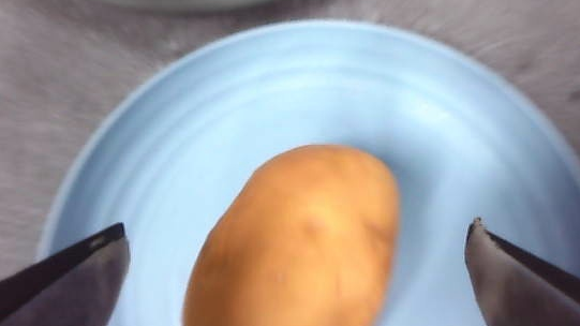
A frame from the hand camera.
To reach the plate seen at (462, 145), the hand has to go right.
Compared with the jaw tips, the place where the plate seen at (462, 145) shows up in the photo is higher.
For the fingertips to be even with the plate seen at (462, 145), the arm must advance 66mm.
